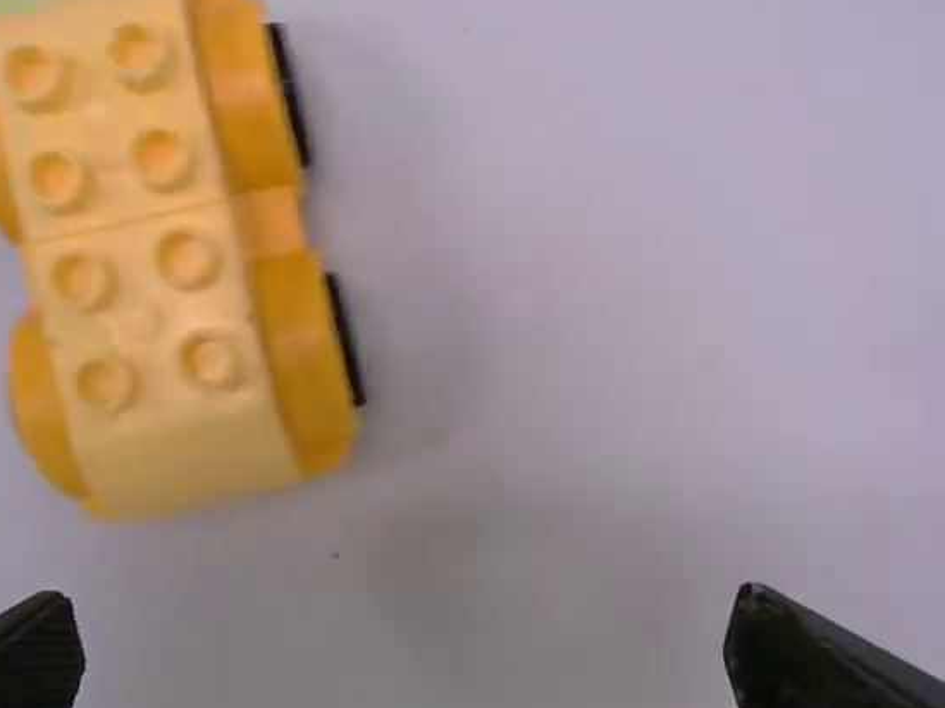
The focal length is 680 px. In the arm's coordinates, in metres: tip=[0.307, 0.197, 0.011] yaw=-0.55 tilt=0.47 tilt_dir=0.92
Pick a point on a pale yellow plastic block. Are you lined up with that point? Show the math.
Pale yellow plastic block: pixel (90, 69)
Spot straight below the gripper: (390, 547)
Gap right in the image ≈ -0.046 m
Gap up in the image ≈ 0.083 m
Image right, in the arm's axes = (cos(yaw), sin(yaw)) = (cos(-0.55), sin(-0.55)) = (0.853, -0.523)
Image up, in the arm's axes = (-sin(yaw), cos(yaw)) = (0.523, 0.853)
Move = gap right × image right + gap up × image up = -0.046 × (0.853, -0.523) + 0.083 × (0.523, 0.853) = (0.004, 0.095) m
New position = tip + move = (0.307, 0.197) + (0.004, 0.095) = (0.311, 0.292) m
Distance to move = √(0.004² + 0.095²) = 0.095 m
Lined up (within 0.02 m)? 0.095 ≥ 0.02, so no
